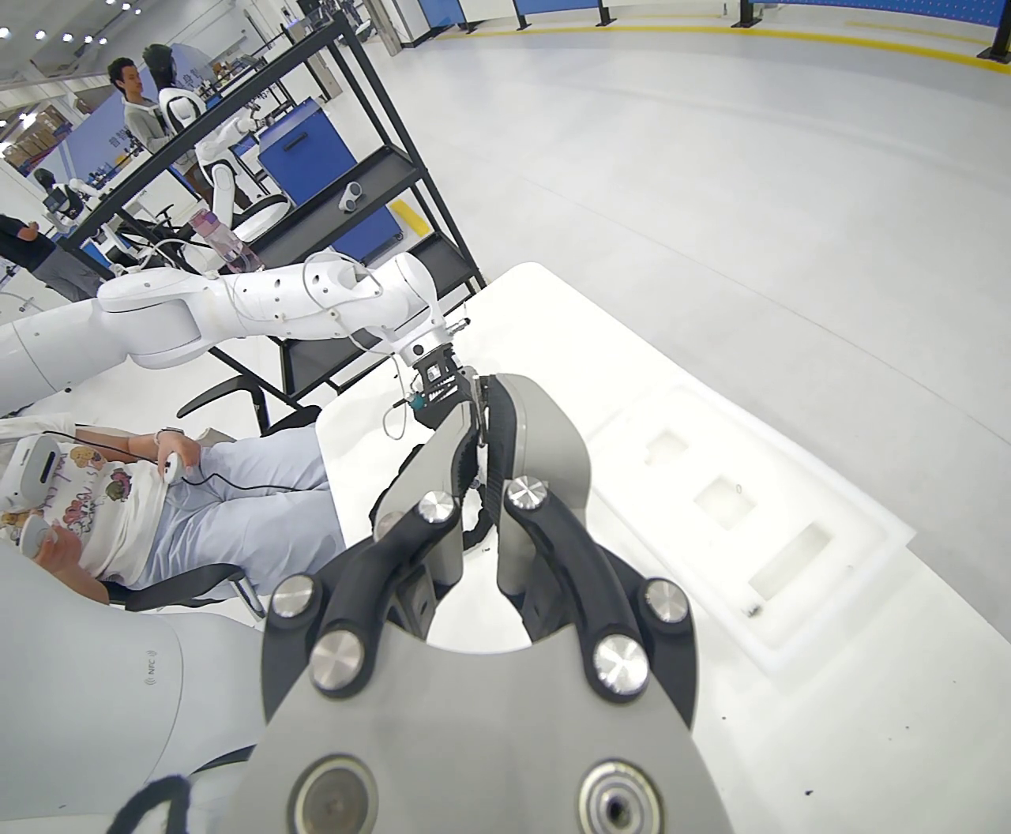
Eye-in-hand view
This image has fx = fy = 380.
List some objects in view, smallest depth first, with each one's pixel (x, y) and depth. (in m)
- white foam tray: [760, 534]; 0.398 m
- black office chair: [186, 588]; 0.697 m
- clear plastic bottle: [238, 256]; 1.052 m
- black metal shelf cart: [396, 167]; 1.062 m
- black office chair: [306, 415]; 1.063 m
- blue cabinet: [302, 151]; 1.651 m

